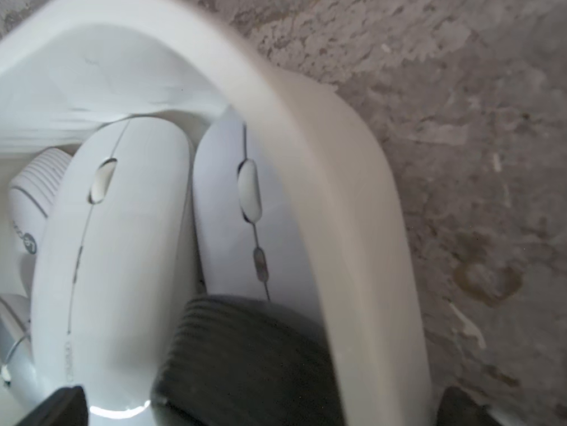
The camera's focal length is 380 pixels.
1. need to line the fingers up with the white mouse at (116, 265), which way, left or right? Format: JSON
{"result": "left"}
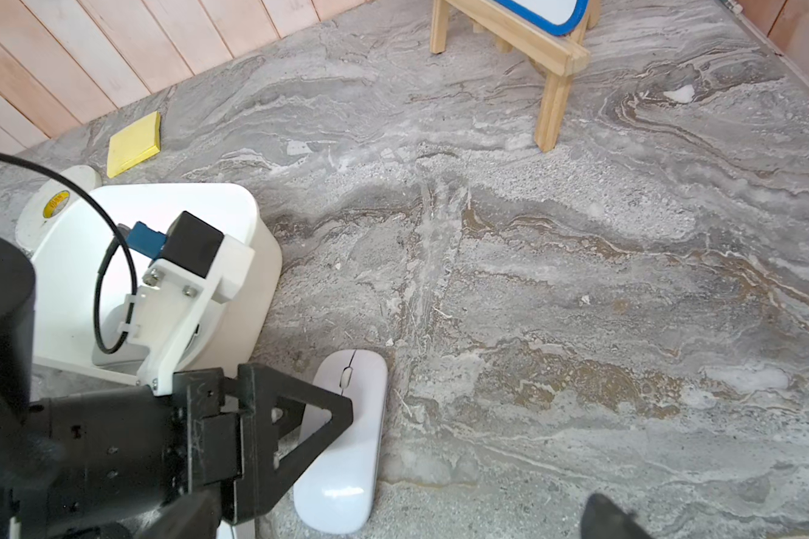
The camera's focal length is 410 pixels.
2. need to line the fingers up with the white mouse at (333, 491), which way, left or right? Format: JSON
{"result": "left"}
